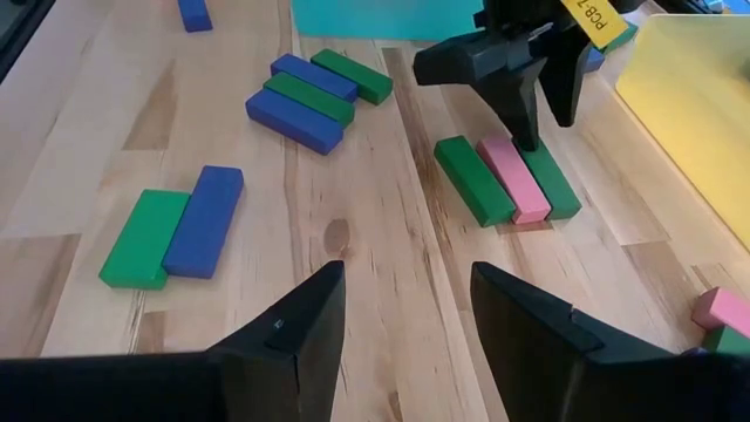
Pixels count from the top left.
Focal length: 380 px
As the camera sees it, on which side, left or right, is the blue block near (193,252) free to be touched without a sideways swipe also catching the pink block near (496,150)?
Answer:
Left.
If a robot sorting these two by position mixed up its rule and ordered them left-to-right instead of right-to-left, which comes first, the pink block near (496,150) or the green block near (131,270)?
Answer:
The green block.
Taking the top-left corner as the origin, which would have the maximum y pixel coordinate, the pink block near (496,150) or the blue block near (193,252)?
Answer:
The blue block.
